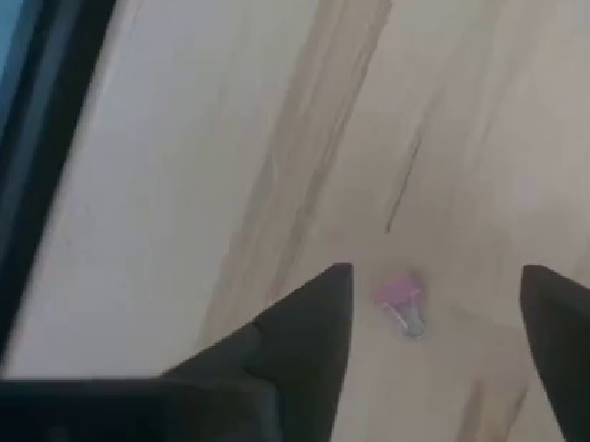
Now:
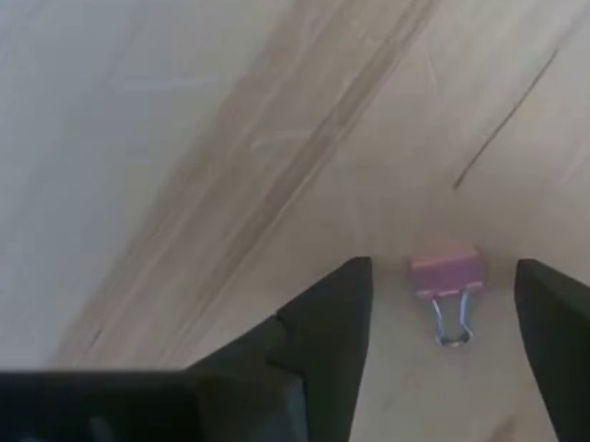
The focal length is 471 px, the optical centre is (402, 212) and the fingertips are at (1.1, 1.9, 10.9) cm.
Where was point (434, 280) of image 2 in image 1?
[389, 294]
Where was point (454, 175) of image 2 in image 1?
[386, 219]
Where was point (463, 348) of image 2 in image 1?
[422, 339]
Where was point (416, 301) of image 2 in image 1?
[384, 312]
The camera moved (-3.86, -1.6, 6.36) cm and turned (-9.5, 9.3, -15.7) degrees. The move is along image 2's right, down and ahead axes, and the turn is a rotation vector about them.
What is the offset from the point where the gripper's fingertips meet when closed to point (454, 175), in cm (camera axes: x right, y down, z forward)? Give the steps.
In image 1: (386, 219)
Lens distortion: small
Without the rotation = (386, 219) rotated by (9.5, -9.3, 15.7) degrees = (318, 125)
Disparity in x = 318 − 454 = -136 px
Pixels from centre = 318 − 402 = -84 px
Depth = (focal length × move right − pixels from centre × move ahead) ÷ disparity = (471 × (-3.86) − (-84) × 6.36) ÷ (-136) = (-1818.06 − (-534.24)) ÷ (-136) = -1283.82 ÷ (-136) = 9.4 cm
Right of the camera = (x − centre x) × depth ÷ focal length = (454 − 402) × 9.4 ÷ 471 = 1.0 cm
Down from the camera = (y − centre y) × depth ÷ focal length = (175 − 212) × 9.4 ÷ 471 = -0.7 cm
From the fingertips = (right, down, depth) − fingertips = (1.0, -0.7, 9.4) − (1.1, 1.9, 10.9) = (-0.1, -2.6, -1.5) cm
If I closed now, would that point be between the fingertips? no
